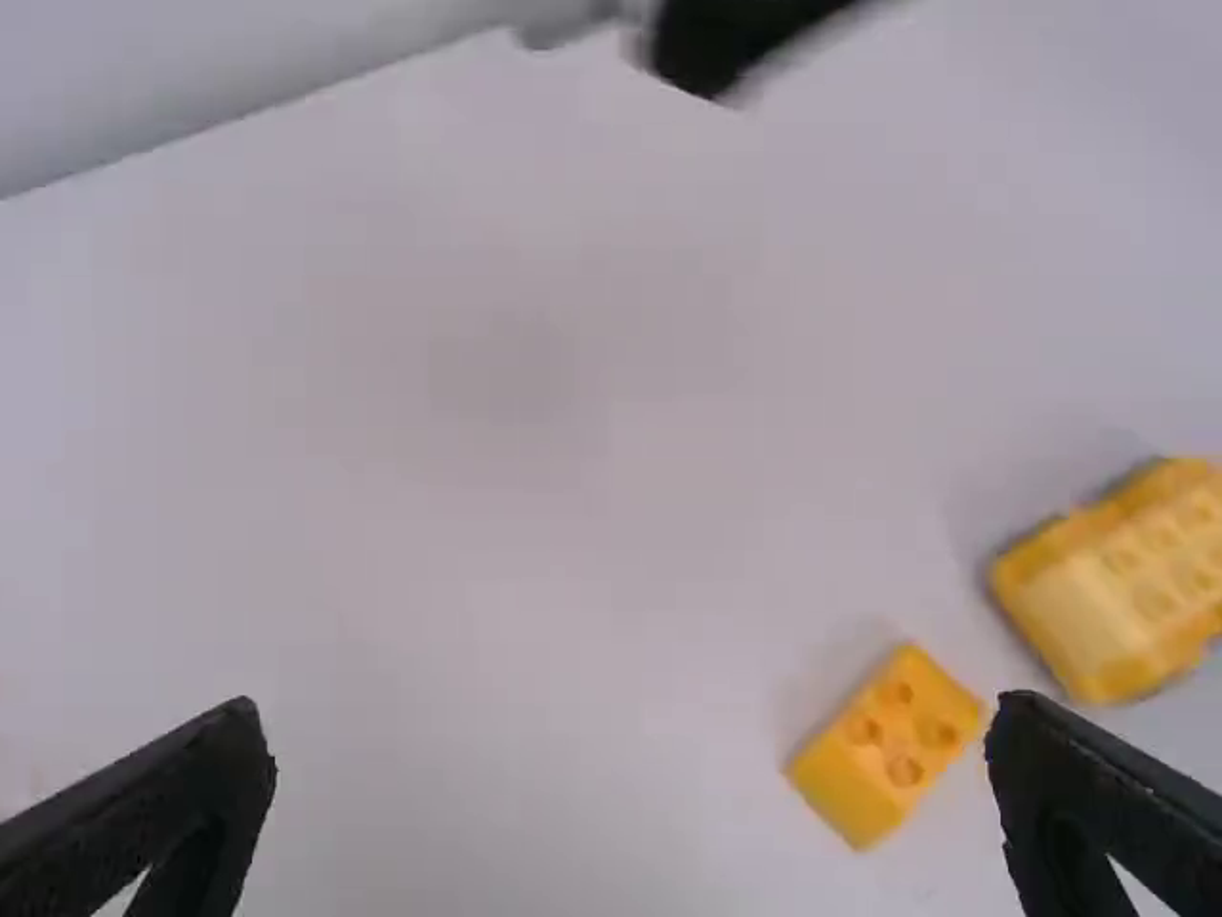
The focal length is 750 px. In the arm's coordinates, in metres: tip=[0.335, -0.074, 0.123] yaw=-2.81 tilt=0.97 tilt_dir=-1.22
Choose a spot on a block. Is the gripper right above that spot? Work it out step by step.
Block: pixel (867, 768)
Where the gripper would land: (648, 825)
Error right in the image: about 0.066 m
Error up in the image: about 0.013 m
Image right, in the arm's axes = (cos(yaw), sin(yaw)) = (cos(-2.81), sin(-2.81)) = (-0.946, -0.326)
Image up, in the arm's axes = (-sin(yaw), cos(yaw)) = (0.326, -0.946)
Move = error right * image right + error up * image up = 0.066 * (-0.946, -0.326) + 0.013 * (0.326, -0.946) = (-0.058, -0.034) m
New position = tip + move = (0.335, -0.074) + (-0.058, -0.034) = (0.277, -0.108) m
Distance to move = sqrt((-0.058)^2 + (-0.034)^2) = 0.067 m
Lined up (within 0.02 m)? 0.067 >= 0.02, so no
